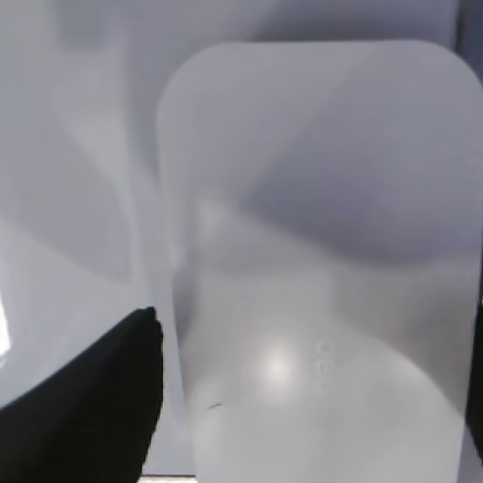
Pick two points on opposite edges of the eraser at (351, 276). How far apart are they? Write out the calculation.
Real size ≈ 6.0 cm
Endpoints: (176, 276), (479, 276)
Size in pixels = 479 - 176 = 303 px
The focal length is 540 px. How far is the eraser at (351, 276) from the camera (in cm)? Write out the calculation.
Distance = focal length × real size / size in pixels = 540 × 6.0 / 303 = 10.7 cm
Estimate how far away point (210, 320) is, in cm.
11.2
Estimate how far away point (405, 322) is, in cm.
11.0
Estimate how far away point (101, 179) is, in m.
0.14
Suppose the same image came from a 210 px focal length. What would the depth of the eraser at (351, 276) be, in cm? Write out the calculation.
Distance = focal length × real size / size in pixels = 210 × 6.0 / 303 = 4.2 cm
